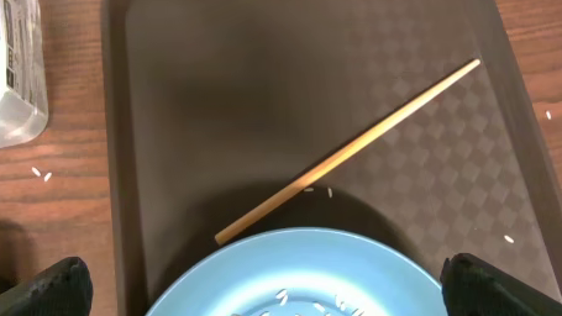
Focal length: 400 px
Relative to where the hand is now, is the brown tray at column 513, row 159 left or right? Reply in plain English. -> Horizontally, the brown tray at column 513, row 159 is offset from the gripper to the right.
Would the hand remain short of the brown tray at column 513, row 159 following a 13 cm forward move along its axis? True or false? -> true
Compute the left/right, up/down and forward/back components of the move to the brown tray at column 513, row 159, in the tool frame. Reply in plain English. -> Using the gripper's own axes, the move from the fingertips to the brown tray at column 513, row 159 is 18.2 cm to the right, 7.4 cm down and 18.7 cm forward.
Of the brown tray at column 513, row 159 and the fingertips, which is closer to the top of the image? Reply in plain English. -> The brown tray at column 513, row 159 is closer to the top edge than the fingertips.
